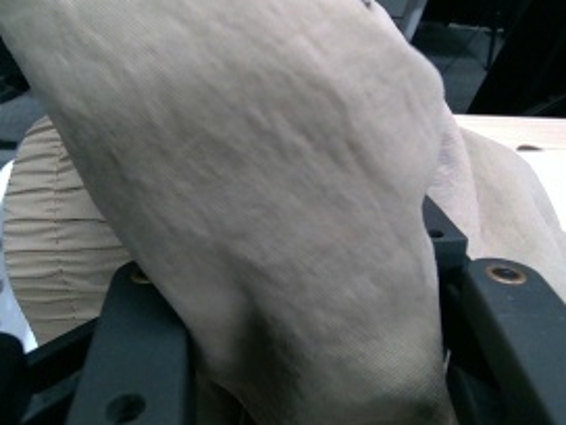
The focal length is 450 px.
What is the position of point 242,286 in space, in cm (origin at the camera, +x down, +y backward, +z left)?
(1.1, -6.7, 0.6)

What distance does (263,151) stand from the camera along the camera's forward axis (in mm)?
62

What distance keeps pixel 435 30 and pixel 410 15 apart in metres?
0.794

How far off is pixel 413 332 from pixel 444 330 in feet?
0.044

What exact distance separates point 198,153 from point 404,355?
0.144ft

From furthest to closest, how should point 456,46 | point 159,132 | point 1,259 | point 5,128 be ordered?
point 456,46
point 5,128
point 1,259
point 159,132

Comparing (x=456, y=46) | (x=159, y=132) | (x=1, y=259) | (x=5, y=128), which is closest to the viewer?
(x=159, y=132)

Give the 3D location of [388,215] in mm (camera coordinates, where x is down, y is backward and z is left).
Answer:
(0, -67, -15)

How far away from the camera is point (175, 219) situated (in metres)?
0.064

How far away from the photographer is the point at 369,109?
6.5cm

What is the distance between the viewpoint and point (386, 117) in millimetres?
67

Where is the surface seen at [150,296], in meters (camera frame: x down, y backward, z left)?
(0.014, -0.073, 0.022)

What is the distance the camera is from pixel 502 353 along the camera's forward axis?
0.207 feet

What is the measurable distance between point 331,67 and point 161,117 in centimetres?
2.4

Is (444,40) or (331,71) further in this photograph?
(444,40)

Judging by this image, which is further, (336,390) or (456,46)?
(456,46)

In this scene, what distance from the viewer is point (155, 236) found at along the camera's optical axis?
2.56 inches

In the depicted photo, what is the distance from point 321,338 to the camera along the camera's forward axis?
0.067m

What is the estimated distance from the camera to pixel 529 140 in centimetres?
57.9

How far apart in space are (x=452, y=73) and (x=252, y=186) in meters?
2.235

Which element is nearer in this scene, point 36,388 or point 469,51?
point 36,388

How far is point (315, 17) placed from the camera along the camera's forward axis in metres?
0.062
